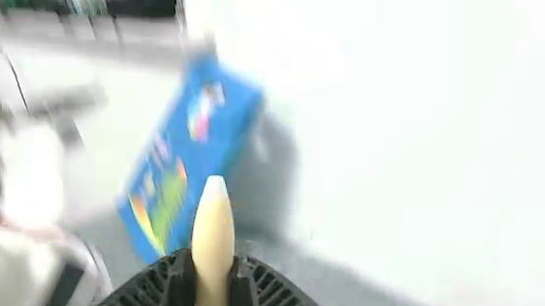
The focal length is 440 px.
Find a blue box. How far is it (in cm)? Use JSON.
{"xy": [191, 163], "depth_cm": 59.5}
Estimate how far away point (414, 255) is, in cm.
51.1
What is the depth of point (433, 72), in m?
0.442
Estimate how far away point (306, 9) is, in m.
0.521
